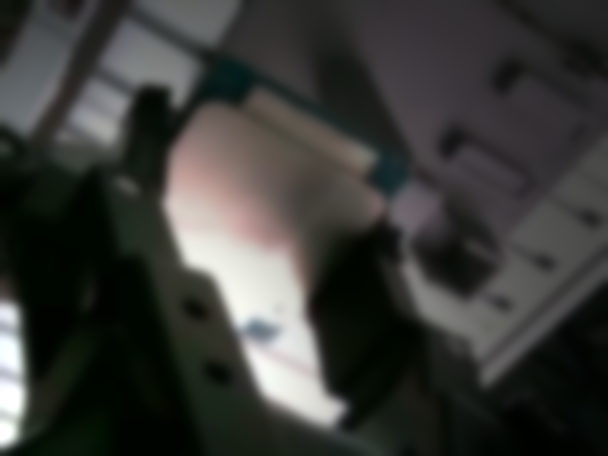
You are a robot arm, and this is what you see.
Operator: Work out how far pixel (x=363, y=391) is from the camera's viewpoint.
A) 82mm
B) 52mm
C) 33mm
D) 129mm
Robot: D)
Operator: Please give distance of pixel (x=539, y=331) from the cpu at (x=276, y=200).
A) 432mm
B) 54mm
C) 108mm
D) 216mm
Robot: A)
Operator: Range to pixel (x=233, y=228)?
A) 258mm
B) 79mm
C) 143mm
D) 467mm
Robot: C)
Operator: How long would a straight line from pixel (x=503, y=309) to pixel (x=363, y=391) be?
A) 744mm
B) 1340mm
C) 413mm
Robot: C)
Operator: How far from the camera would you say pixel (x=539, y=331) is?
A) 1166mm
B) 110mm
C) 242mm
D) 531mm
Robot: D)
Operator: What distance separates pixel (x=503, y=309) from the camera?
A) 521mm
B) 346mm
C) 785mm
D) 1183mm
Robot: A)
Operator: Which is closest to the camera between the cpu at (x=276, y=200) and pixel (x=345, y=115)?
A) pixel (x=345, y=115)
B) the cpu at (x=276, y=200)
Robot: B)
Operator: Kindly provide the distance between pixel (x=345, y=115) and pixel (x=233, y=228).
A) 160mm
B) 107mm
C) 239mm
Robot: C)
